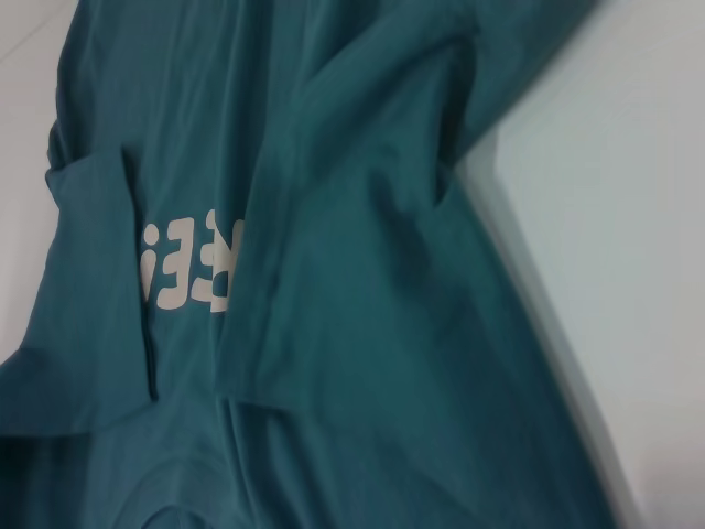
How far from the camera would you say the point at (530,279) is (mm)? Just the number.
237

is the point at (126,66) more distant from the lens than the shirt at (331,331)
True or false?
True

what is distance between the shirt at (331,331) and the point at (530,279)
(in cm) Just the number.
9.0

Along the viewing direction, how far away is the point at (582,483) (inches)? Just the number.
8.2

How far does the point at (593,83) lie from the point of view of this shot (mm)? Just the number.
232

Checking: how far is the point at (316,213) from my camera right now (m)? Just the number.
0.303

